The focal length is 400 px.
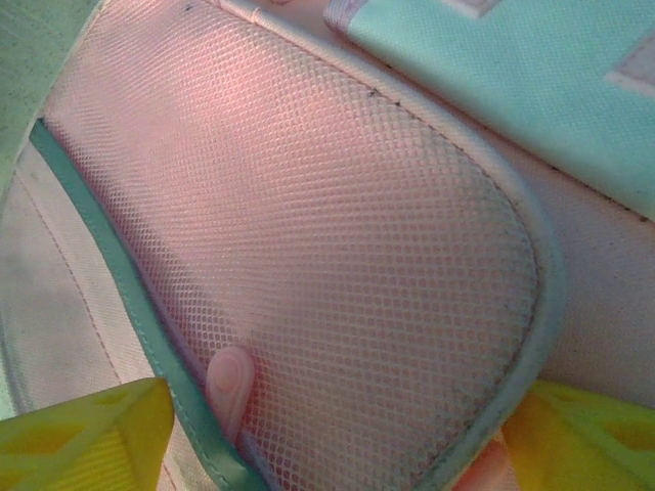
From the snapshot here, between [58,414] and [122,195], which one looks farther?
[122,195]

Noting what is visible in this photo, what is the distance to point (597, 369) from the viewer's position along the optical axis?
0.081 metres

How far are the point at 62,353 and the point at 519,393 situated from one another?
14.4 cm

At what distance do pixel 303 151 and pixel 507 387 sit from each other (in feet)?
0.234

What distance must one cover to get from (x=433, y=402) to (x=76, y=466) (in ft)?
0.207

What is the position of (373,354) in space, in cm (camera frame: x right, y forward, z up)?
(1.0, 8.7, -2.3)

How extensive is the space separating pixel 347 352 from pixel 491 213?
0.043m

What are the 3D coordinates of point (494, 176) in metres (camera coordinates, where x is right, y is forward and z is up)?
(0.035, 0.084, 0.015)

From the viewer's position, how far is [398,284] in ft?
0.288

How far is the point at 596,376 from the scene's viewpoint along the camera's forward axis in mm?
81

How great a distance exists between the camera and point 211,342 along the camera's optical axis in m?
0.107

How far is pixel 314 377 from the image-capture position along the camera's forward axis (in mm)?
91

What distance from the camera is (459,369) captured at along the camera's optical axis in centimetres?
8.0

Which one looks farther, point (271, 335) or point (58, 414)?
point (271, 335)

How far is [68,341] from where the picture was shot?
0.455ft

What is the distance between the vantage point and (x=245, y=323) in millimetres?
102

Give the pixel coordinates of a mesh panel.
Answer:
(338,235)

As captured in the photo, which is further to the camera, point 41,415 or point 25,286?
point 25,286
